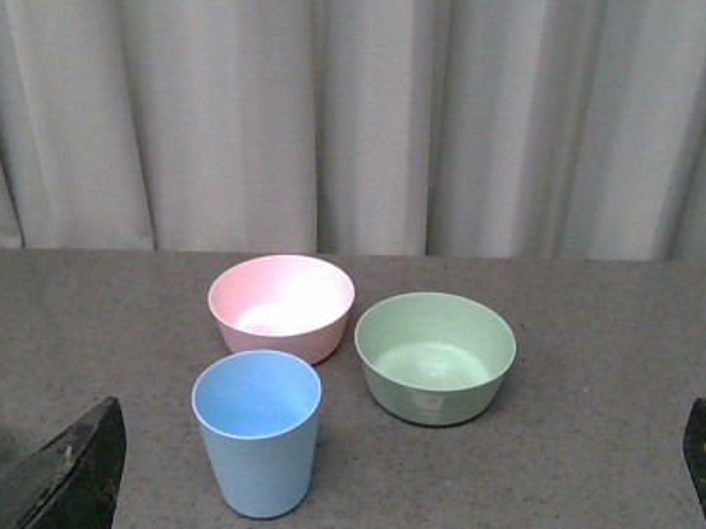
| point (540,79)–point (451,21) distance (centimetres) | 10 |
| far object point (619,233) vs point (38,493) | point (619,233) |
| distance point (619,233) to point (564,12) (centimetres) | 24 |
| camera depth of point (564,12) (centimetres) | 61 |
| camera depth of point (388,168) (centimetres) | 67 |
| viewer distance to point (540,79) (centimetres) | 63 |
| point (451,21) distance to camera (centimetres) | 63 |
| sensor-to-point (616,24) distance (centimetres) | 63 |
